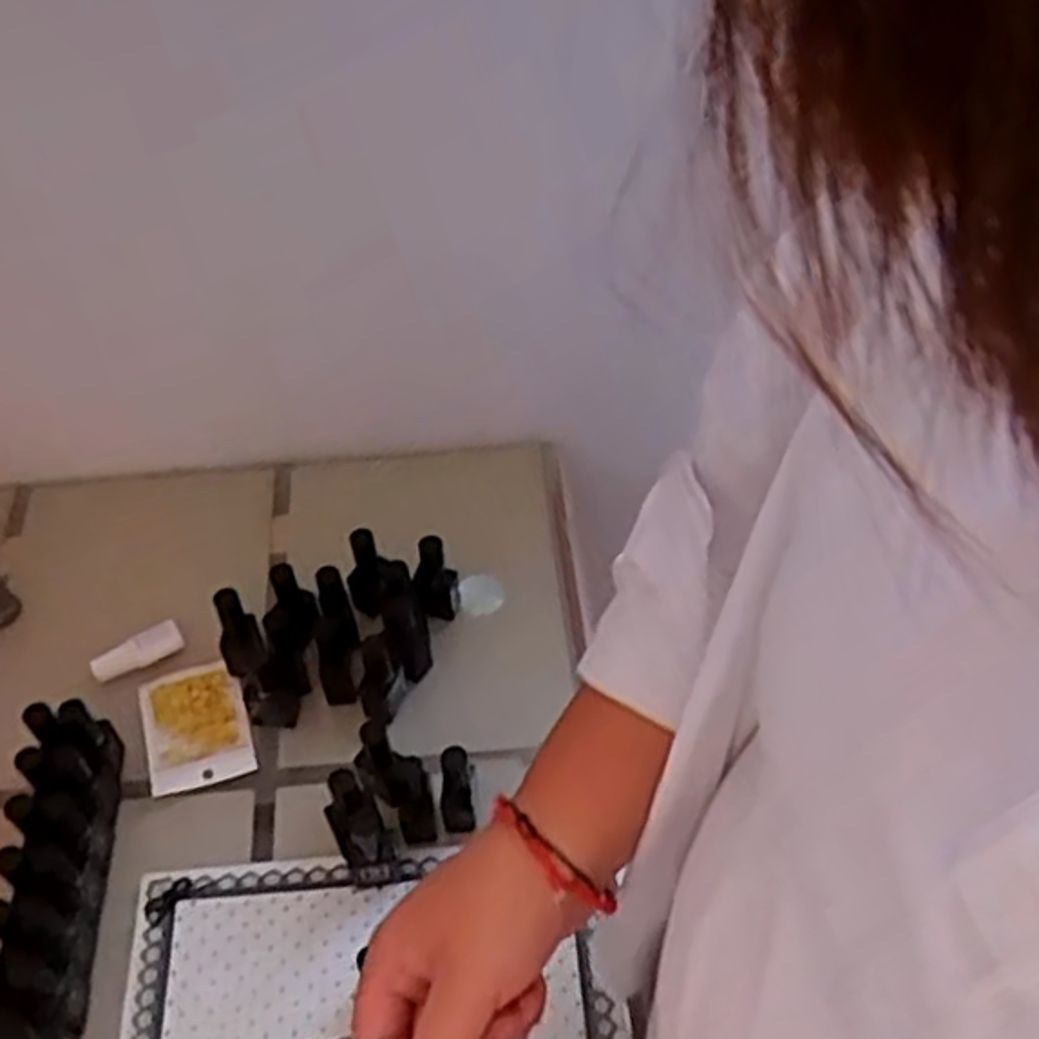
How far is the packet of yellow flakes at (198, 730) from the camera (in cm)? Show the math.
Edges: (183, 670), (207, 787)
Physical size ~ 8.6 cm
Size in pixels = sqrt((207 - 183)**2 + (787 - 670)**2) = 119 px
Focal length ~ 1090 px
Depth = focal length * physical size / size in pixels = 1090 * 8.6 / 119 = 78.8 cm
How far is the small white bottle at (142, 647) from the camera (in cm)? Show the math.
Edges: (92, 675), (181, 632)
Physical size ~ 7.3 cm
Size in pixels = sqrt((181 - 92)**2 + (675 - 632)**2) = 99 px
Depth = focal length * physical size / size in pixels = 1090 * 7.3 / 99 = 80.4 cm
